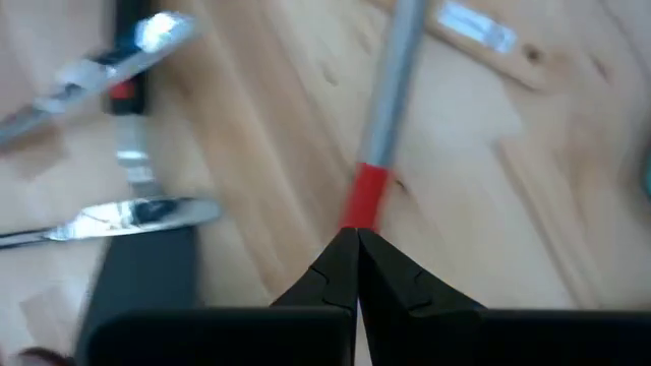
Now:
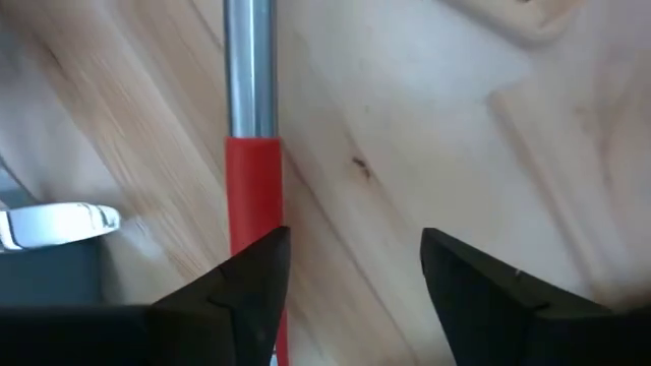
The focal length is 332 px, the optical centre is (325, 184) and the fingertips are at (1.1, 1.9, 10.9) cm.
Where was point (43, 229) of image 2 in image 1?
[157, 215]
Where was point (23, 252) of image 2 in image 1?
[140, 232]
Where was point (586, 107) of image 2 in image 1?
[560, 152]
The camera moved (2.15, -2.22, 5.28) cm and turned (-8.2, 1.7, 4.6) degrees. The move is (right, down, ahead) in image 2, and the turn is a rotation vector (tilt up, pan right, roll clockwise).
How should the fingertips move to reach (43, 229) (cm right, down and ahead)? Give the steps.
Match in image 1: (157, 215)
Lens distortion: small
With the camera's turn undone = (157, 215) rotated by (8.2, -1.7, -4.6) degrees = (147, 181)
Shift in x = 147 - 43 = 104 px
Pixels from centre = 147 - 325 = -178 px
Depth = (focal length × move right - pixels from centre × move ahead) / shift = (332 × 2.15 - (-178) × 5.28) / 104 = (713.8 - (-939.84)) / 104 = 1653.64 / 104 = 15.9 cm
Right of the camera ≈ -13.7 cm
Down from the camera ≈ 2.2 cm
From the fingertips = (right, down, depth) - fingertips = (-13.7, 2.2, 15.9) - (1.1, 1.9, 10.9) = (-14.8, 0.3, 5.0) cm
Would the fingertips close on that exact spot? no
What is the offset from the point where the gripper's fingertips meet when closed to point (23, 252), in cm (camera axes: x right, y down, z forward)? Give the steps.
Match in image 1: (140, 232)
Lens distortion: small
With the camera's turn undone = (140, 232) rotated by (8.2, -1.7, -4.6) degrees = (132, 200)
Shift in x = 132 - 23 = 109 px
Pixels from centre = 132 - 325 = -193 px
Depth = (focal length × move right - pixels from centre × move ahead) / shift = (332 × 2.15 - (-193) × 5.28) / 109 = (713.8 - (-1019.04)) / 109 = 1732.84 / 109 = 15.9 cm
Right of the camera = (x - centre x) × depth / focal length = (23 - 325) × 15.9 / 332 = -14.5 cm
Down from the camera = (y - centre y) × depth / focal length = (252 - 184) × 15.9 / 332 = 3.3 cm
From the fingertips = (right, down, depth) - fingertips = (-14.5, 3.3, 15.9) - (1.1, 1.9, 10.9) = (-15.6, 1.4, 5.0) cm
Would the fingertips close on that exact spot? no
